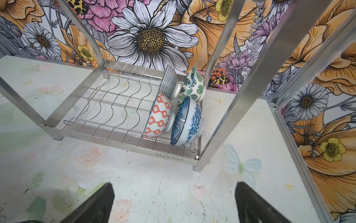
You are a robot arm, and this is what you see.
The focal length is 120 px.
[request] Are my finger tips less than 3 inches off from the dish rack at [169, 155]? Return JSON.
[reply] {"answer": false}
